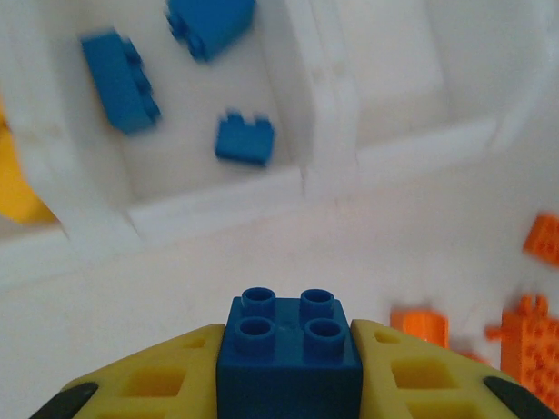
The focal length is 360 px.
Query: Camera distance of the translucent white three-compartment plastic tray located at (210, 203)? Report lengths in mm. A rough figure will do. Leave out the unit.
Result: 185
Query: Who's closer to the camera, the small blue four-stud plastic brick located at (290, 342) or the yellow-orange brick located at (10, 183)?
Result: small blue four-stud plastic brick
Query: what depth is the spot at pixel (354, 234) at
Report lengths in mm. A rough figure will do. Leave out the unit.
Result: 240
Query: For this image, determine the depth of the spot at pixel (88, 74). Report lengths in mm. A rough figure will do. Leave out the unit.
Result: 182
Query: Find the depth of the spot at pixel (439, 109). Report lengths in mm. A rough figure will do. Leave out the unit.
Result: 245
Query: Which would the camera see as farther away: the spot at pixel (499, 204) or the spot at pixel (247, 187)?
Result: spot at pixel (499, 204)
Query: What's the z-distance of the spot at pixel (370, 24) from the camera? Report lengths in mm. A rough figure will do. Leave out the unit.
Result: 237
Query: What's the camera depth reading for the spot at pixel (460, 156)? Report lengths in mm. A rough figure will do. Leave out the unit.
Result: 214
